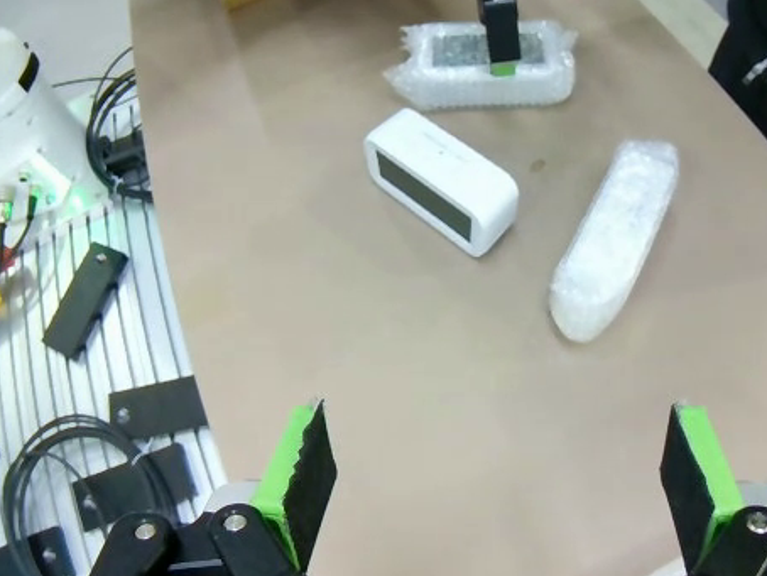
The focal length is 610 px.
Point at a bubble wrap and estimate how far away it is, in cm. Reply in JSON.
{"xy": [602, 264], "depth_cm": 43.1}
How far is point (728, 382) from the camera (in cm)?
46.5
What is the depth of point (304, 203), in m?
0.555
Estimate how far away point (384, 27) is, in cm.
66.8
